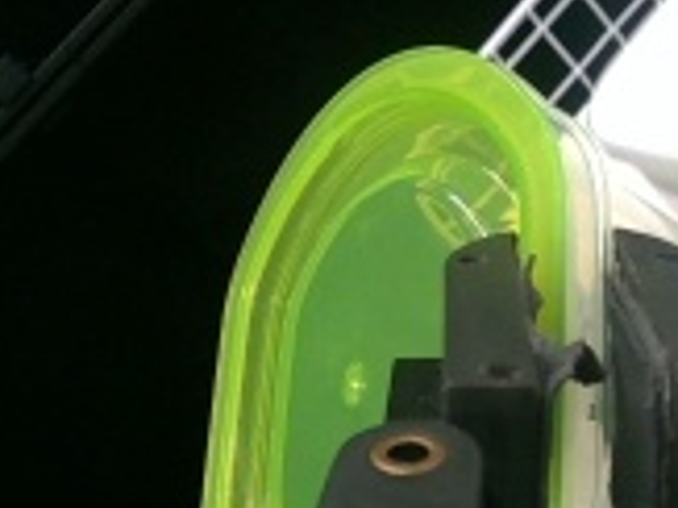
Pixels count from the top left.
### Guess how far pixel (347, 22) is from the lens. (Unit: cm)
117.4 centimetres

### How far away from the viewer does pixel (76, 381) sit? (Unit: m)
1.169 metres

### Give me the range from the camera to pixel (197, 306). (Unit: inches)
47.0 inches

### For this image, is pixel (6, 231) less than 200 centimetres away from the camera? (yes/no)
yes

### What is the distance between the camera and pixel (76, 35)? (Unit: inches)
43.1 inches

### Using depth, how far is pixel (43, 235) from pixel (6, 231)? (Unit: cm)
4.0 centimetres

